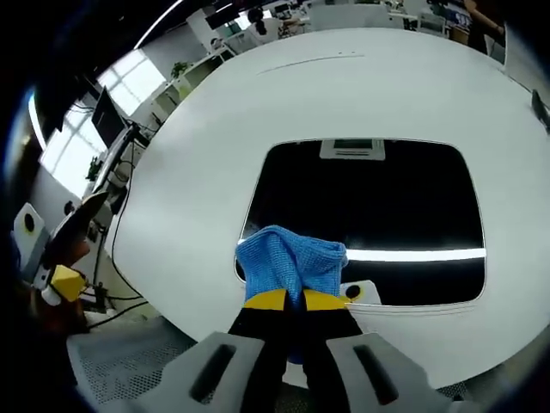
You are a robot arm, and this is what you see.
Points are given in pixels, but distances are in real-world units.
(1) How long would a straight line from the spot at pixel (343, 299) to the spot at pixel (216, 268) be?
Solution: 0.128 meters
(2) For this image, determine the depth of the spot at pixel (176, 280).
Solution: 0.184 meters
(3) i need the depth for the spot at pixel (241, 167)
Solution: 0.224 meters
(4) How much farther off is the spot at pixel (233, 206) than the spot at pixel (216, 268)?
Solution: 0.027 meters
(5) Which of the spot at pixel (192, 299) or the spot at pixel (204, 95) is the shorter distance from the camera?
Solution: the spot at pixel (192, 299)
